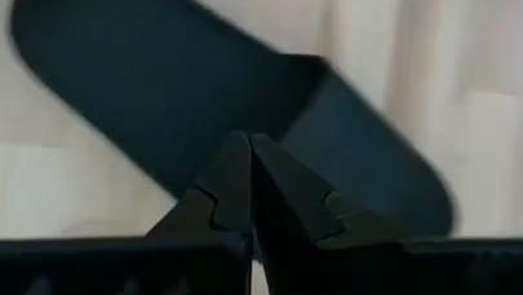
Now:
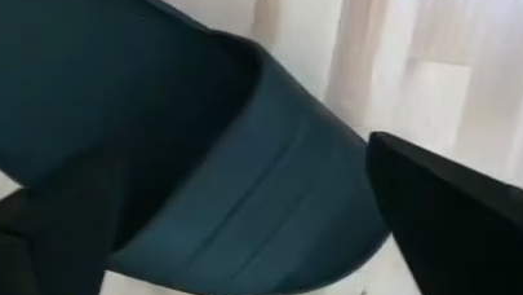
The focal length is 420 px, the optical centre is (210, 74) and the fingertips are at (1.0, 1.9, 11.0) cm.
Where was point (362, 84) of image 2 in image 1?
[414, 103]
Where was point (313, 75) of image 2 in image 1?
[369, 93]
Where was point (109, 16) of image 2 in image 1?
[208, 44]
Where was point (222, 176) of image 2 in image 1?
[299, 152]
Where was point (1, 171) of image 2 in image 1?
[132, 160]
